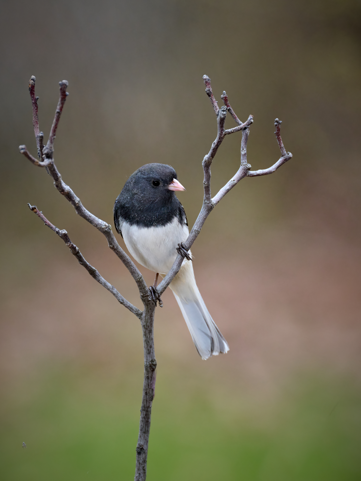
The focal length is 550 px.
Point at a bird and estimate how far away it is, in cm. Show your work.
Location: (159, 244)
Edge pixels: (134, 172), (211, 355)
Span in the image = sqrt((211 - 134)^2 + (355 - 172)^2) = 199 px
Actual span ≈ 13.3 cm
Depth = focal length * actual span / span in the image = 550 * 13.3 / 199 = 36.8 cm
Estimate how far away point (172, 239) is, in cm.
36.9
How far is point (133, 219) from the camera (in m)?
0.36
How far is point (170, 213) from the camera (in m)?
0.36
